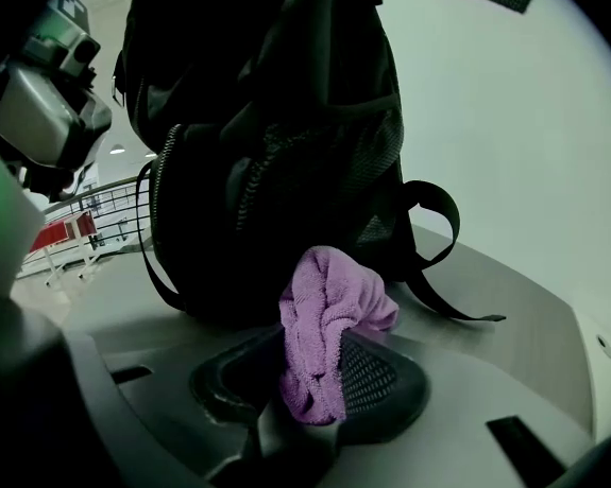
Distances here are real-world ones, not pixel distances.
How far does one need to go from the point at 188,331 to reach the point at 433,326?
0.251 m

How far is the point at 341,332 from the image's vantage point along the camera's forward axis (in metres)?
0.083

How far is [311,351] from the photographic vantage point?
79 mm

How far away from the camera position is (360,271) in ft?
0.345

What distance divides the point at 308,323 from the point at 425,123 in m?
0.609

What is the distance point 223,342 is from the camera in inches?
2.54

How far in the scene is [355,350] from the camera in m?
0.069

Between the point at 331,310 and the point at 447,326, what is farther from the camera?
the point at 447,326

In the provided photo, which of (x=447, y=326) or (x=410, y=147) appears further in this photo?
(x=410, y=147)

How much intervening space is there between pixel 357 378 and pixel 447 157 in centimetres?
54.6

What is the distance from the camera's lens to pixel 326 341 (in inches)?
3.24

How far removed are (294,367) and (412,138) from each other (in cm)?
63.0

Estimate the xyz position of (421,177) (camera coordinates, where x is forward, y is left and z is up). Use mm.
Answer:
(411, -357, 208)

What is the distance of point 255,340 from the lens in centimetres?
7.3

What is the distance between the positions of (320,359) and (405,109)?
26.89 inches

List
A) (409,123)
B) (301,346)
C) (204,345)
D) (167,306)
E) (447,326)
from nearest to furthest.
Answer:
(204,345) < (301,346) < (447,326) < (167,306) < (409,123)

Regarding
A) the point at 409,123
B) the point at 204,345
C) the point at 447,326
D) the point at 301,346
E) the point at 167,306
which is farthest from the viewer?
the point at 409,123

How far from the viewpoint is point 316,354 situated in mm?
77

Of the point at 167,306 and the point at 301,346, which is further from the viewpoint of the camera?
the point at 167,306

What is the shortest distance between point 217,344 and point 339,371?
0.069 m

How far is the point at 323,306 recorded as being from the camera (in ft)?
0.316

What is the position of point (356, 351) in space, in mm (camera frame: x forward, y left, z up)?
(69, -25, -54)

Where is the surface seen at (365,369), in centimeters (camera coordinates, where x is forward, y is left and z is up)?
(6.1, -2.8, -6.0)
